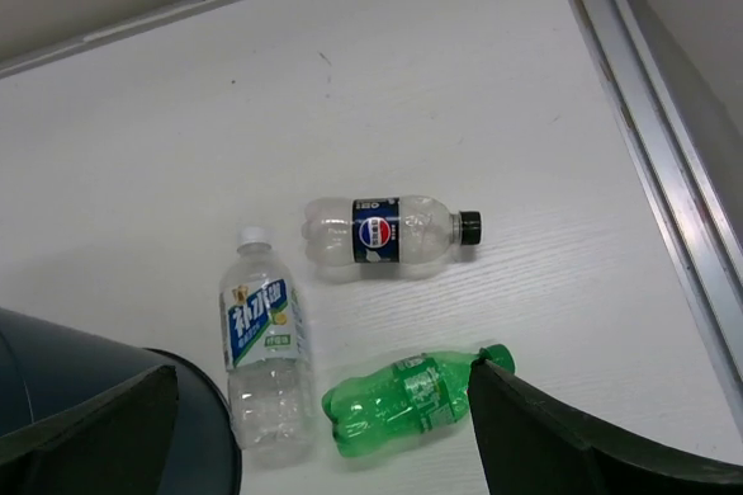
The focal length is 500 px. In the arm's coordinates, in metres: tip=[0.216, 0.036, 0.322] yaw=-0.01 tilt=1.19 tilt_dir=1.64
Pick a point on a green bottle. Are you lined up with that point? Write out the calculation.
Green bottle: at (411, 396)
Going straight down, the gripper lands at: (403, 432)
Error right in the image ≈ 0.009 m
Error up in the image ≈ 0.026 m
Image right, in the arm's axes = (cos(yaw), sin(yaw)) = (cos(-0.01), sin(-0.01)) = (1.000, -0.010)
Image up, in the arm's axes = (-sin(yaw), cos(yaw)) = (0.010, 1.000)
Move = error right × image right + error up × image up = 0.009 × (1.000, -0.010) + 0.026 × (0.010, 1.000) = (0.009, 0.026) m
New position = tip + move = (0.216, 0.036) + (0.009, 0.026) = (0.225, 0.062) m
Distance to move = √(0.009² + 0.026²) = 0.028 m
Lined up (within 0.02 m)? 0.028 ≥ 0.02, so no
